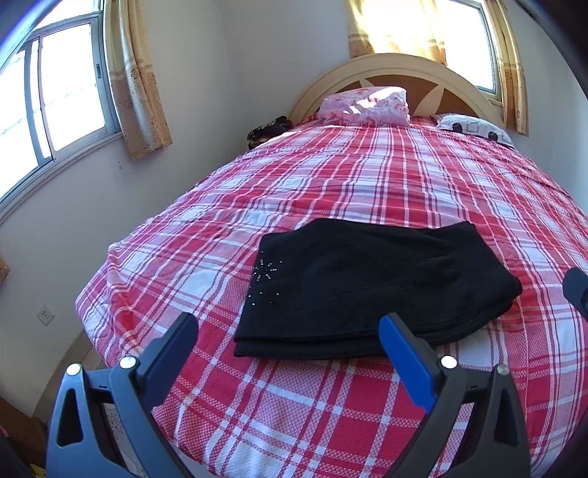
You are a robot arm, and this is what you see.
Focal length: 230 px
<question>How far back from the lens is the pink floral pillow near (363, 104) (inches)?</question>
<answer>40.4</answer>
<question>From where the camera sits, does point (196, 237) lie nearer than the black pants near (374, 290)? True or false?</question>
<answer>false</answer>
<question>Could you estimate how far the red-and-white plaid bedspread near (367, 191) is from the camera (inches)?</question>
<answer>15.9</answer>
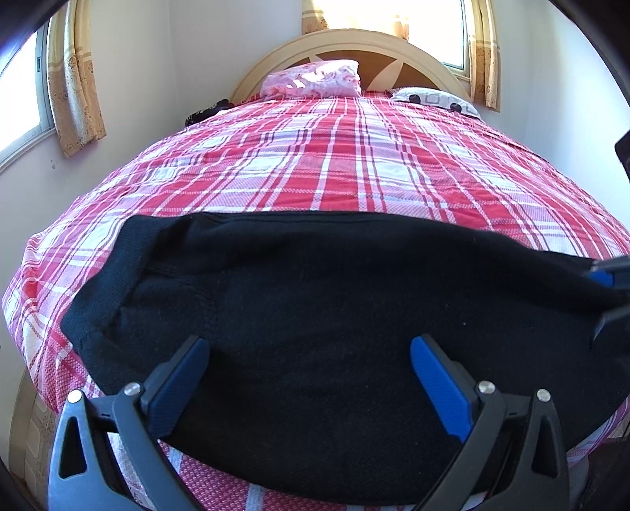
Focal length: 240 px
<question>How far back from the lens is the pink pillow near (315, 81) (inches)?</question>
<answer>38.4</answer>
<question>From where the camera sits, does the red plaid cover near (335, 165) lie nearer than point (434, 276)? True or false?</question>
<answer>false</answer>
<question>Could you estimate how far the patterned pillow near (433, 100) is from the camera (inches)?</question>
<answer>40.6</answer>
